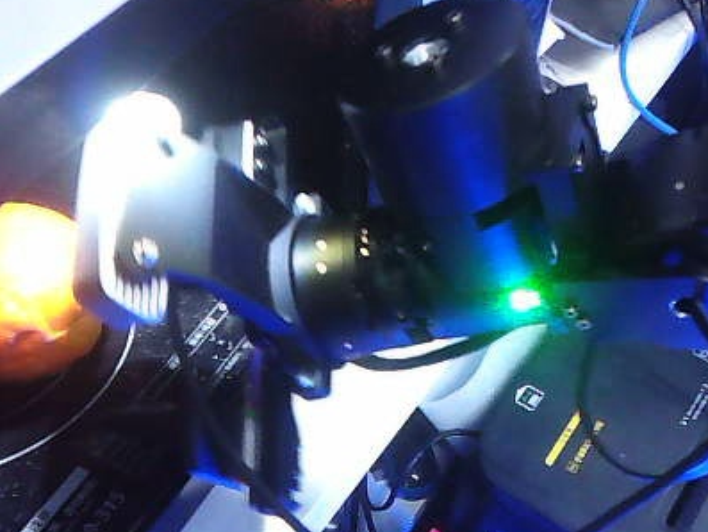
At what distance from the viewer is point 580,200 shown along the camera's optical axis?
0.24 meters

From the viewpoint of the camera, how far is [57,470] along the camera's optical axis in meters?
0.35

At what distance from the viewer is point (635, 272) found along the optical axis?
0.24 m

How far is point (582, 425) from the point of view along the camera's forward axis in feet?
2.25

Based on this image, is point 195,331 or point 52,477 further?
point 195,331

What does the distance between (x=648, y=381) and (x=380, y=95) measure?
0.56 meters

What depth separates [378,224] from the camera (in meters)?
0.29

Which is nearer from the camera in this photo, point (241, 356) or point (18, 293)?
point (18, 293)

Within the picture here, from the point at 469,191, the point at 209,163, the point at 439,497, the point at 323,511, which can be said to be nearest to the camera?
the point at 469,191

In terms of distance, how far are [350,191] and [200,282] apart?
16.7 centimetres

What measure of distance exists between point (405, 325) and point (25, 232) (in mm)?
159

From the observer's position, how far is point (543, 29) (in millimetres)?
444

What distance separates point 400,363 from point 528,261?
0.08 m

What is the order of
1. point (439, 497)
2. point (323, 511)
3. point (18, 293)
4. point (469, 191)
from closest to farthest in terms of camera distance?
point (469, 191), point (18, 293), point (323, 511), point (439, 497)

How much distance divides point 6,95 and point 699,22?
0.64 meters

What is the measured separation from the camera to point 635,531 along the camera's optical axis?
2.058 feet

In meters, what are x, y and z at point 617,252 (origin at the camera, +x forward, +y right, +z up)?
(0.251, 0.082, 0.004)

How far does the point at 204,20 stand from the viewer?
220 millimetres

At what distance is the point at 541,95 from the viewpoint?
0.794 feet

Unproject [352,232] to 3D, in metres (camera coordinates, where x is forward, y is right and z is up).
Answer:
(0.297, -0.001, 0.012)

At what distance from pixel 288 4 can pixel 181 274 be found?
0.15 meters

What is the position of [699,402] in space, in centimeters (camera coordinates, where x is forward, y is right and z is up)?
(70.1, 30.7, -12.1)

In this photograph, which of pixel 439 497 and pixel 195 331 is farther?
pixel 439 497
